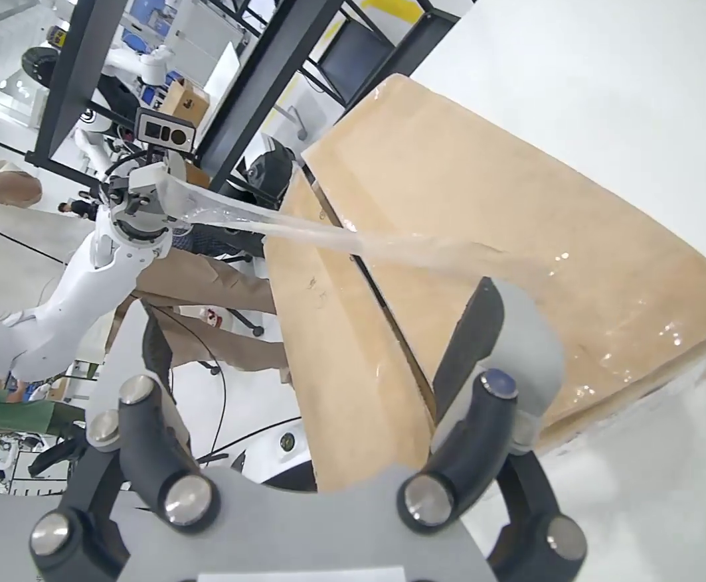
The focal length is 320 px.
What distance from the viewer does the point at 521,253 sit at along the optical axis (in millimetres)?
167

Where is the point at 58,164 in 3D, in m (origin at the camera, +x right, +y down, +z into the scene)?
(-0.594, -0.248, 0.561)

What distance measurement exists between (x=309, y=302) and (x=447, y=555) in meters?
0.230

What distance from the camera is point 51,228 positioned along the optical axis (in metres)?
0.693

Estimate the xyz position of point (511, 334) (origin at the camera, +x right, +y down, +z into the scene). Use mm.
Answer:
(39, 11, 83)

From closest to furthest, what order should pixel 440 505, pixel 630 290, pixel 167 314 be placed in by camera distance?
1. pixel 440 505
2. pixel 630 290
3. pixel 167 314

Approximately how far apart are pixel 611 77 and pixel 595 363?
34.3cm

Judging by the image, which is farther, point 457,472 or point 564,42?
point 564,42

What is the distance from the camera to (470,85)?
17.21 inches

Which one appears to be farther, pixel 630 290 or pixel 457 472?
pixel 630 290

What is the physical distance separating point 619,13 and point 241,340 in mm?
1075

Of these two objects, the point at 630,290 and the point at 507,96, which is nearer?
the point at 630,290

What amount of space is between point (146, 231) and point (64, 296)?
19.9 centimetres

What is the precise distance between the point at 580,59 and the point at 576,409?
39.7cm

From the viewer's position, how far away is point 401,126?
0.840ft

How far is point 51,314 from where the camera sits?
17.65 inches

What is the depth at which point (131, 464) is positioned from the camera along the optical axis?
0.207 feet

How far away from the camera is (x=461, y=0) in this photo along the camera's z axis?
131.3 centimetres

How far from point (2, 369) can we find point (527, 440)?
2.251 feet

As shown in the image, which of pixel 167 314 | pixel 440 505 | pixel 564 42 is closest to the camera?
pixel 440 505

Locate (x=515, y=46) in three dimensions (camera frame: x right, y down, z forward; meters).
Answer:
(0.215, -0.319, 0.399)

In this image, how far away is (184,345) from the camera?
35.23 inches

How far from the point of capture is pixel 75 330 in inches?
18.70
